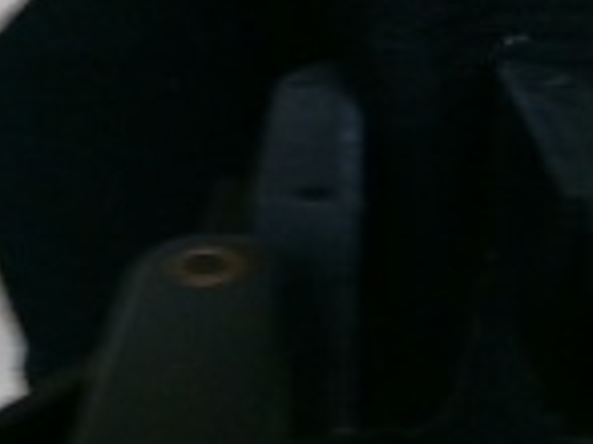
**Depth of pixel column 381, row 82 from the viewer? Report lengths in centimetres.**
Roughly 10.1 centimetres

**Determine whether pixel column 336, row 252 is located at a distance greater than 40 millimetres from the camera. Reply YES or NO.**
YES

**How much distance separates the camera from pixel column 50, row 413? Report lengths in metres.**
Roughly 0.071 metres

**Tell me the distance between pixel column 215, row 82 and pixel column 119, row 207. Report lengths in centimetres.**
Roughly 2.6 centimetres

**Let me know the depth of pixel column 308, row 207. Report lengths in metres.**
Roughly 0.079 metres

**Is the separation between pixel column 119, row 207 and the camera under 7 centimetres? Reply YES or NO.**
NO

